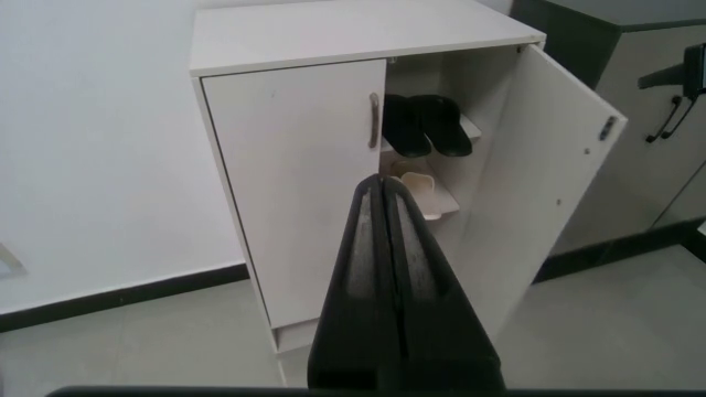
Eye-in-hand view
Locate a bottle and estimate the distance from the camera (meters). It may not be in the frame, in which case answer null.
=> null
